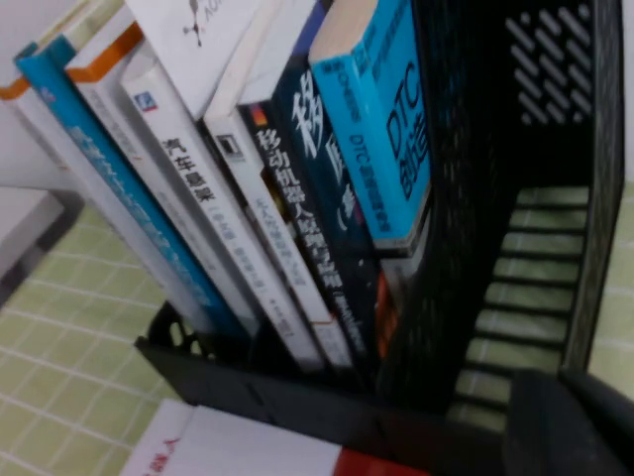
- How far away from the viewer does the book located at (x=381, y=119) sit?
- 11.0 in
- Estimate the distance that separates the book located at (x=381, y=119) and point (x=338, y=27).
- 1.8 in
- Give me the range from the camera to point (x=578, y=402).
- 3.9 in
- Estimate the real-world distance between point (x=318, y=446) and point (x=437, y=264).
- 5.1 in
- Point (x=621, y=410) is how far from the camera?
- 3.7 in
